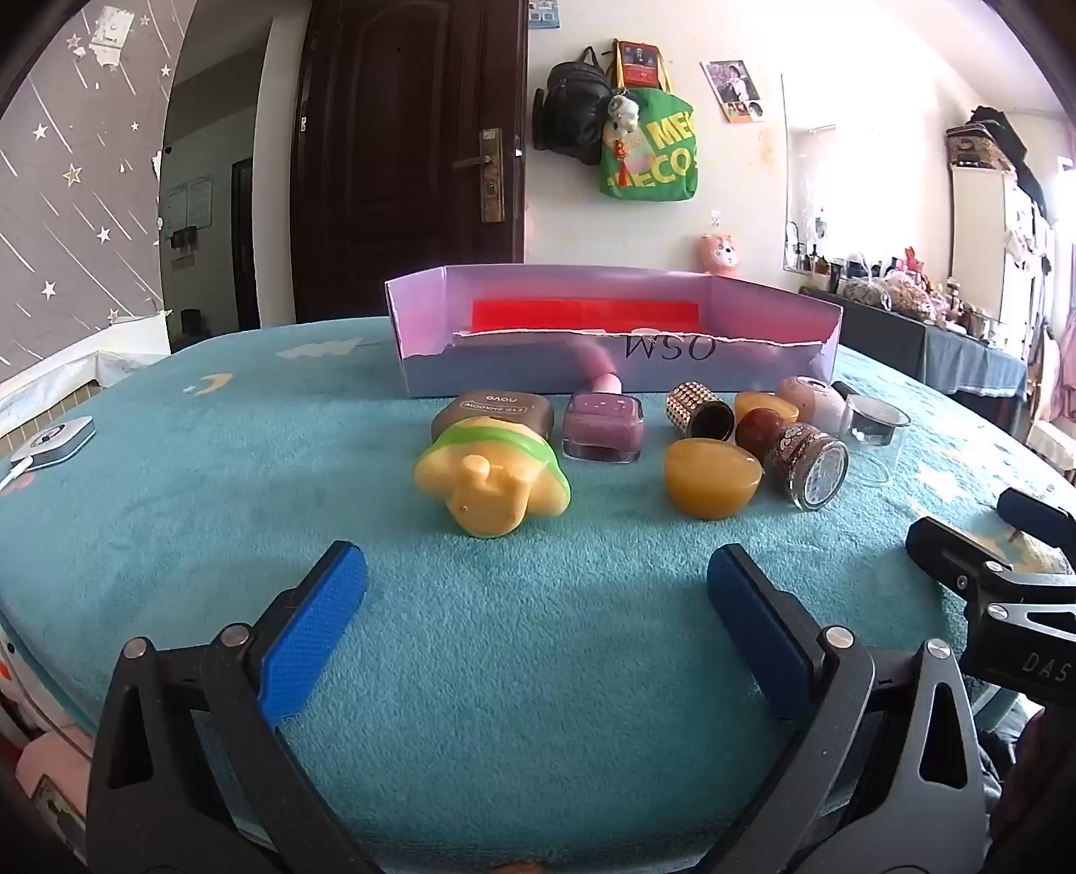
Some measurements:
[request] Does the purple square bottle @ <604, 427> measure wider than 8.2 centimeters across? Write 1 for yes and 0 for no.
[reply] 0
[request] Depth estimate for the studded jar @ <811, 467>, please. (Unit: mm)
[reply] approximately 129 millimeters
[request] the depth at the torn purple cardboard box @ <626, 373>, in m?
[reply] approximately 0.245 meters
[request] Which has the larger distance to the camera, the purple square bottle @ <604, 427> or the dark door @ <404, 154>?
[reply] the dark door
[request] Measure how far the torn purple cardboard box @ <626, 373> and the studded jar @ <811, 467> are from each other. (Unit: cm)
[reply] approximately 13.4 centimeters
